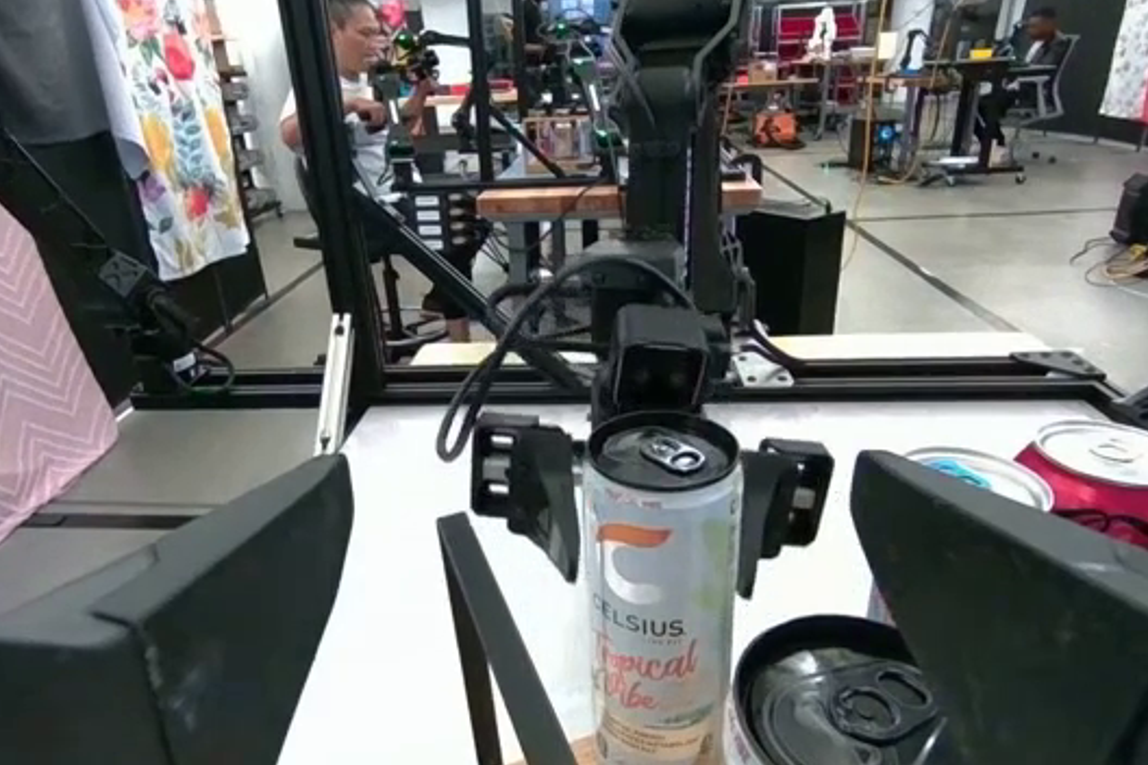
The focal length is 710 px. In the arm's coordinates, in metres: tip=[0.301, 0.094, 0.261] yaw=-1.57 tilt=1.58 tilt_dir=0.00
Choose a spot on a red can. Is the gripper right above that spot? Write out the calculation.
Red can: at (1120, 474)
Spot straight below the gripper: below the image
Error right in the image ≈ 0.211 m
Error up in the image ≈ 0.151 m
Image right, in the arm's axes = (cos(yaw), sin(yaw)) = (cos(-1.57), sin(-1.57)) = (0.001, -1.000)
Image up, in the arm's axes = (-sin(yaw), cos(yaw)) = (1.000, 0.001)
Move = error right × image right + error up × image up = 0.211 × (0.001, -1.000) + 0.151 × (1.000, 0.001) = (0.151, -0.211) m
New position = tip + move = (0.301, 0.094) + (0.151, -0.211) = (0.452, -0.117) m
Distance to move = √(0.151² + (-0.211)²) = 0.259 m
Lined up (within 0.02 m)? 0.259 ≥ 0.02, so no
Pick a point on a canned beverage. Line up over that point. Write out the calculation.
Canned beverage: at (662, 472)
Spot straight below the gripper: below the image
Error right in the image ≈ 0.027 m
Error up in the image ≈ 0.120 m
Image right, in the arm's axes = (cos(yaw), sin(yaw)) = (cos(-1.57), sin(-1.57)) = (0.001, -1.000)
Image up, in the arm's axes = (-sin(yaw), cos(yaw)) = (1.000, 0.001)
Move = error right × image right + error up × image up = 0.027 × (0.001, -1.000) + 0.120 × (1.000, 0.001) = (0.120, -0.027) m
New position = tip + move = (0.301, 0.094) + (0.120, -0.027) = (0.421, 0.067) m
Distance to move = √(0.120² + (-0.027)²) = 0.123 m
Already lined up (within 0.02 m)? 0.123 ≥ 0.02, so no
